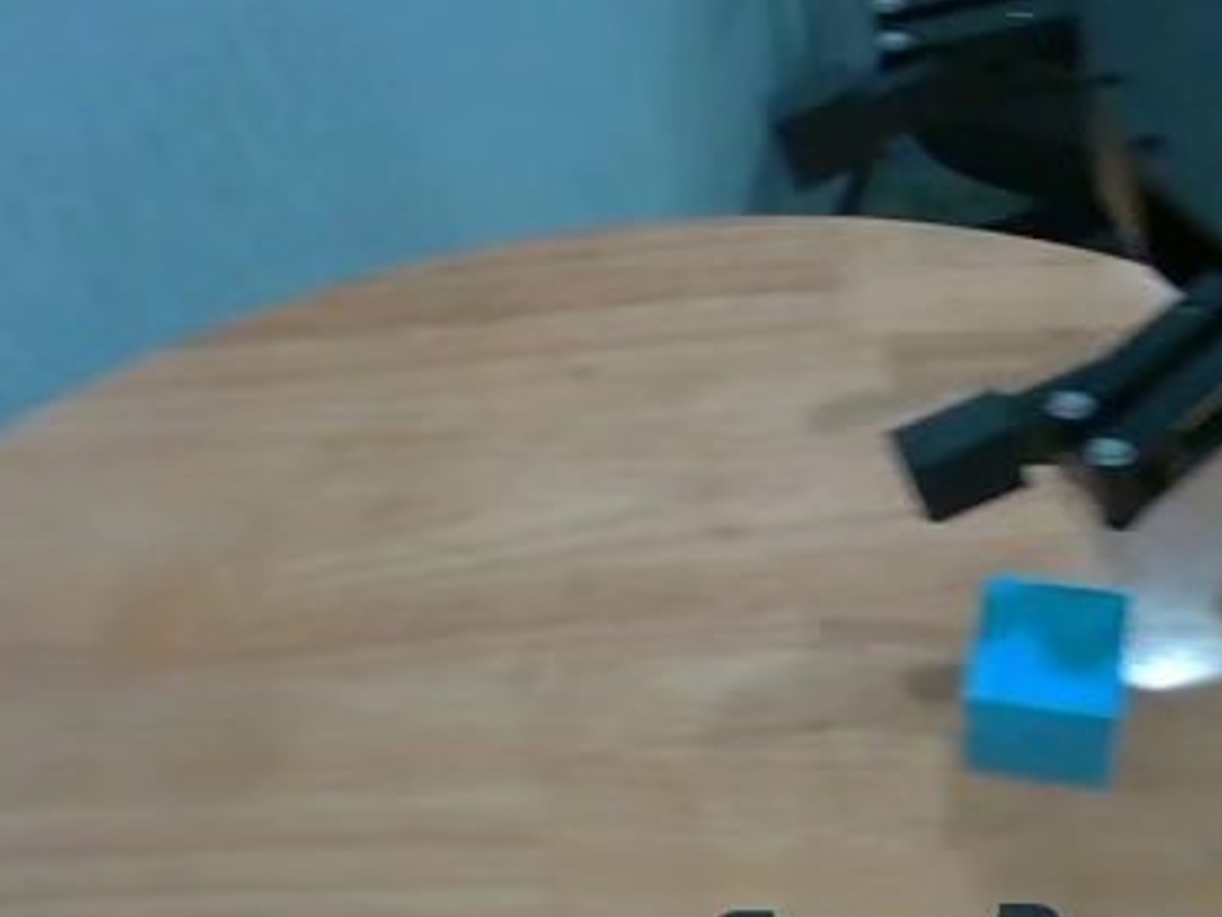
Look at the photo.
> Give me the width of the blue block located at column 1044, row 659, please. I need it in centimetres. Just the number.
3.1
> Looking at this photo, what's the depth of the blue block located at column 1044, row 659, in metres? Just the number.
0.259
